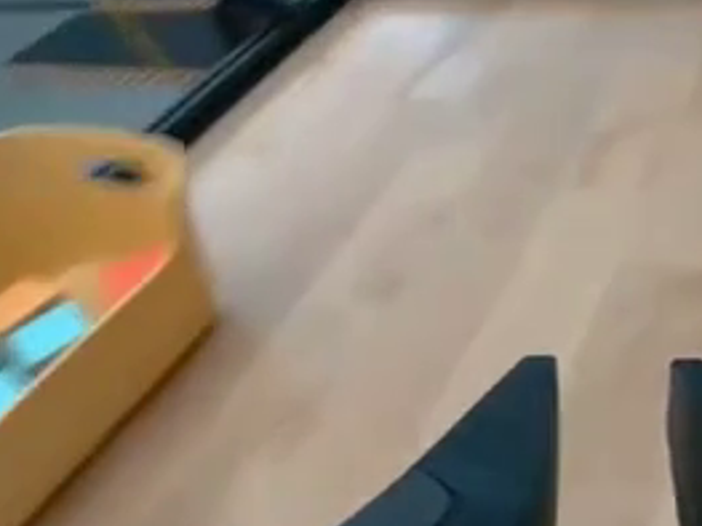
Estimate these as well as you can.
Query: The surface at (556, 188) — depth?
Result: That's 42.5 cm.
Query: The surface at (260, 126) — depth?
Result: That's 57.2 cm.
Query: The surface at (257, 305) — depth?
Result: That's 42.7 cm.
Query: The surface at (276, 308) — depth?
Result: That's 42.1 cm.
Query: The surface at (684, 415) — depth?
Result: That's 9.1 cm.
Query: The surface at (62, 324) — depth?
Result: That's 40.4 cm.
